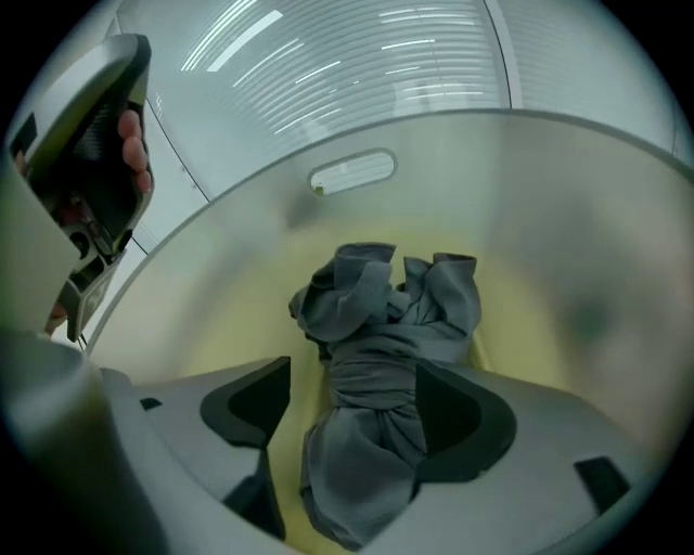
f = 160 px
Query: I'd like the distance from the camera to the spot at [271, 369]. Report lengths in centimeters.
Result: 6.6
Query: Checking: how far is the spot at [251, 146] from my camera right now, in centimeters?
Result: 40.4
Query: quick q: the spot at [245, 163] under 20 centimeters from the cam?
Result: Nope.
Query: In terms of distance to the camera, which is greater: the spot at [374, 172] or the spot at [268, 415]?
Result: spot at [374, 172]
Query: How far is the spot at [282, 151] from where the picture was taken, in centimeters?
Result: 41.3
Query: What distance is the spot at [262, 150] from the camera at, in centimeters?
Result: 41.2
